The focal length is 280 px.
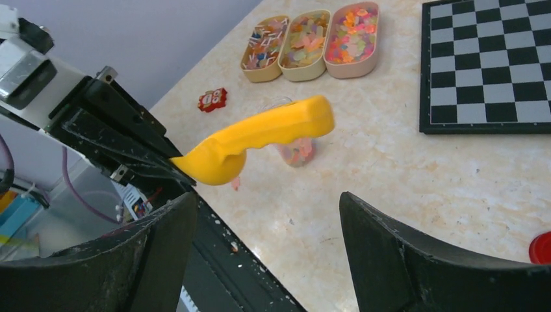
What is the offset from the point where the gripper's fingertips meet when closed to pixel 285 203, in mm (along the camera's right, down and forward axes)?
(21, 56, 332)

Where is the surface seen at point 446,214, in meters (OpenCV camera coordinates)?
(0.233, 0.077, 0.381)

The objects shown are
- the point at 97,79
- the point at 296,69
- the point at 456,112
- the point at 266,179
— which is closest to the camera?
the point at 97,79

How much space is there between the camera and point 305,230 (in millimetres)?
444

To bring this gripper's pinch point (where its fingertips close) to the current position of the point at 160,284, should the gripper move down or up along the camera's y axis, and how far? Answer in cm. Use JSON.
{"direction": "down", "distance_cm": 2.5}

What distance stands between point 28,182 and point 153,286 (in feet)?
2.879

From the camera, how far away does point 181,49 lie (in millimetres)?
833

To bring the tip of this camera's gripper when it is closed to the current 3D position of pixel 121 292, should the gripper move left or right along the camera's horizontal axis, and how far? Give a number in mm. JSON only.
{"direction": "left", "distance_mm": 37}

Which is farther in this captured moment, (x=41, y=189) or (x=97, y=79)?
(x=41, y=189)

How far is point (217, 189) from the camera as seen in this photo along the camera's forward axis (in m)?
0.550

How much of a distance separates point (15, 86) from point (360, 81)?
0.511 m

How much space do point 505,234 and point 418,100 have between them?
243 mm

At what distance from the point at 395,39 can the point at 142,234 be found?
2.052 ft

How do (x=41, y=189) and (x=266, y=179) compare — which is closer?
(x=266, y=179)

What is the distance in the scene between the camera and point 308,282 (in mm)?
402

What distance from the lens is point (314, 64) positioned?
0.567 m

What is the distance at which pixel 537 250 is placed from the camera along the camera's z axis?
32.1 centimetres

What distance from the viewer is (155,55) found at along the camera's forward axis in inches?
31.18

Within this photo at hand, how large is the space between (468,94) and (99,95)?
1.620 ft

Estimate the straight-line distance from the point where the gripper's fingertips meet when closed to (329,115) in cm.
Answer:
5.6

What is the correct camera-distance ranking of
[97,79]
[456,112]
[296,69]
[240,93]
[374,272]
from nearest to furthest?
[374,272], [97,79], [456,112], [296,69], [240,93]

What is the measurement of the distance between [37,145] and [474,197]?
93.7 centimetres

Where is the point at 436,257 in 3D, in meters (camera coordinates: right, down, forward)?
(0.040, 0.024, 0.068)

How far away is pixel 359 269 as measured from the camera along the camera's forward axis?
4.52 inches

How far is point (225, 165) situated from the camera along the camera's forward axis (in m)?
0.241

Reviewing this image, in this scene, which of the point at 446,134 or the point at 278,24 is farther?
the point at 278,24

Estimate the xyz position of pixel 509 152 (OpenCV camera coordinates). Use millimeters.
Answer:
(327, -8, 389)
